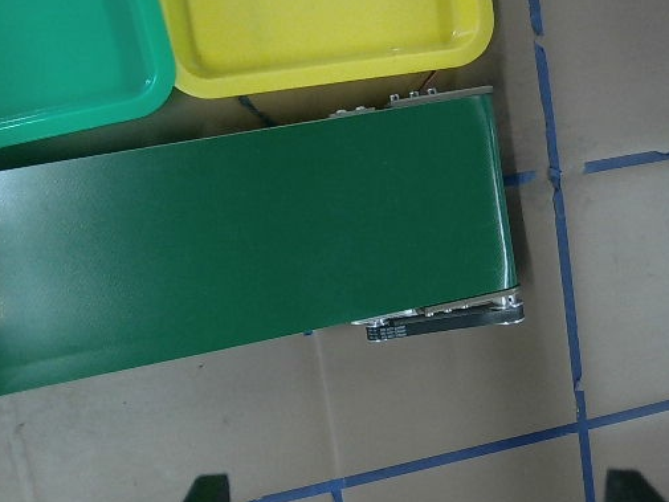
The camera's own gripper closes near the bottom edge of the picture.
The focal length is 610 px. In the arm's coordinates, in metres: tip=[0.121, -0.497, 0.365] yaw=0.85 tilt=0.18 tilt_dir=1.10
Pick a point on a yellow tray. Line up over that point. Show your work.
Yellow tray: pixel (261, 17)
Going straight down, the gripper lands at: (317, 324)
Error right in the picture ~ -0.035 m
Error up in the picture ~ 0.238 m
Picture right, in the arm's axes = (cos(yaw), sin(yaw)) = (cos(0.85), sin(0.85)) = (0.660, 0.751)
Picture up, in the arm's axes = (-sin(yaw), cos(yaw)) = (-0.751, 0.660)
Move = error right * picture right + error up * picture up = -0.035 * (0.660, 0.751) + 0.238 * (-0.751, 0.660) = (-0.202, 0.131) m
New position = tip + move = (0.121, -0.497) + (-0.202, 0.131) = (-0.081, -0.366) m
Distance to move = sqrt((-0.202)**2 + 0.131**2) = 0.241 m
Lined up already (within 0.02 m)? 0.241 >= 0.02, so no
